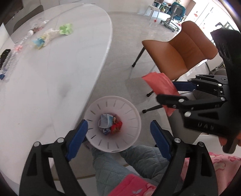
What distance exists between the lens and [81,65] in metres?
0.197

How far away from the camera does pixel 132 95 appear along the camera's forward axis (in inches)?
40.74

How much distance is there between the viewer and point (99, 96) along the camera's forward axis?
0.970 meters

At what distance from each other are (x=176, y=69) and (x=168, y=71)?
0.117 meters

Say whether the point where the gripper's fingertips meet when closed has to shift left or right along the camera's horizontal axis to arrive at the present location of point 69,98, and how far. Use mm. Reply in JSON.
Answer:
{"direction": "left", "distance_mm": 101}

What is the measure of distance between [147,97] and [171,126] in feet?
1.797

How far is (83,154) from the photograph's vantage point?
757 mm

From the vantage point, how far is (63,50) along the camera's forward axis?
20.5 centimetres

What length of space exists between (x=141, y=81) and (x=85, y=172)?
1245 mm

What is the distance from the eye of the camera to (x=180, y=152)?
5.3 cm

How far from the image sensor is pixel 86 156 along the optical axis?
2.489 feet

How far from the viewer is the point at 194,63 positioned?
62.8 centimetres

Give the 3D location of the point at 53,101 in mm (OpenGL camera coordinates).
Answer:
(-141, -7, -164)

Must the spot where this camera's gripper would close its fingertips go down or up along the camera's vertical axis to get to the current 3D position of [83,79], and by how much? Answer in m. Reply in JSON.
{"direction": "up", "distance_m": 0.074}

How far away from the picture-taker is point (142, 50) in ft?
2.780

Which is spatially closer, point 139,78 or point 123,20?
point 139,78

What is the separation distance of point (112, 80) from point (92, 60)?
0.845 m

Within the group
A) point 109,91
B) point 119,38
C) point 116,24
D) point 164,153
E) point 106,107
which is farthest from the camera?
point 116,24

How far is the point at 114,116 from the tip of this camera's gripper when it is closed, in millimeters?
494

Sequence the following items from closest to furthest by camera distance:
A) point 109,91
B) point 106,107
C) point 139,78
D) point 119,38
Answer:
point 106,107, point 109,91, point 139,78, point 119,38

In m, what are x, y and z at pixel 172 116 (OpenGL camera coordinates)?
(0.370, -0.126, -0.544)

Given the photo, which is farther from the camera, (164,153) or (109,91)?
(109,91)

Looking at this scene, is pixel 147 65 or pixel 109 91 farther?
pixel 147 65

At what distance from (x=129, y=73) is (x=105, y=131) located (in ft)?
2.536

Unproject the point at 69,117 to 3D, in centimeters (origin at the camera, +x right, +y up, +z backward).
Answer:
(-9.8, -3.8, -16.1)

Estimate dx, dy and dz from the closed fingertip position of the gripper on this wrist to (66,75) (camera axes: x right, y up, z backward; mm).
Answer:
(-121, 87, -54)

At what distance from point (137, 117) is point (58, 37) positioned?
0.464 m
